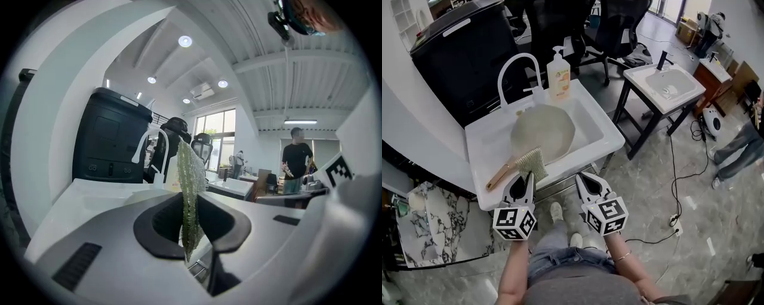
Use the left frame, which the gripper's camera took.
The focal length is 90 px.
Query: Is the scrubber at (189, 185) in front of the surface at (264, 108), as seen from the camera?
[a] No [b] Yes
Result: [b]
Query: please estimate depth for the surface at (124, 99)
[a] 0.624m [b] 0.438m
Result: [b]
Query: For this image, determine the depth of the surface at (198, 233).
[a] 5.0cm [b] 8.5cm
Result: [b]
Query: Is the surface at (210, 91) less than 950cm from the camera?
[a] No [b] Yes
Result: [b]
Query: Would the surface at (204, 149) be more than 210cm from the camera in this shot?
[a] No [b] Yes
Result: [a]
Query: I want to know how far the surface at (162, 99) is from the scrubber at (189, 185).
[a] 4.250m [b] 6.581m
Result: [b]
